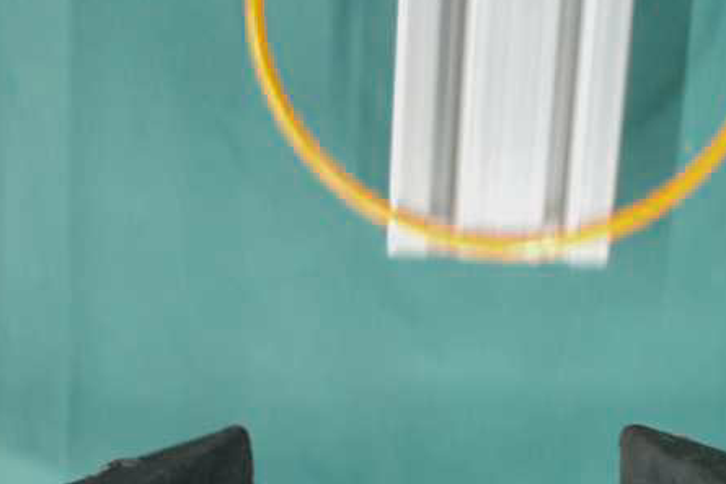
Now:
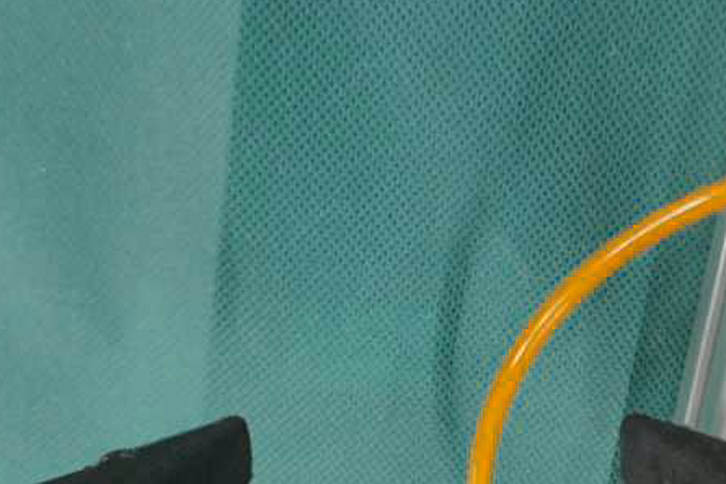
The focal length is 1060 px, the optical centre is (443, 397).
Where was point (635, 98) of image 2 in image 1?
out of view
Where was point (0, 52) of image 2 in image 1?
out of view
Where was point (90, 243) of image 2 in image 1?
out of view
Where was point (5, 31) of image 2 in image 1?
out of view
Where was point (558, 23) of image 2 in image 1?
out of view
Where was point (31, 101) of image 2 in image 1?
out of view
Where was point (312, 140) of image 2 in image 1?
out of view
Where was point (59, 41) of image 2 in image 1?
out of view
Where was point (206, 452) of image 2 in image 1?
on the gripper
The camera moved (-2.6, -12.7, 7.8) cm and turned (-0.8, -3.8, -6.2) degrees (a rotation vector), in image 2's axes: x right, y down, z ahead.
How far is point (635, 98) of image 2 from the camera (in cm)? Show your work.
In image 1: out of view, so can't triangulate
Estimated depth ≈ 19.2 cm
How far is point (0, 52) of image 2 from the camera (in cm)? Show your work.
In image 1: out of view, so can't triangulate
Estimated depth ≈ 19.5 cm
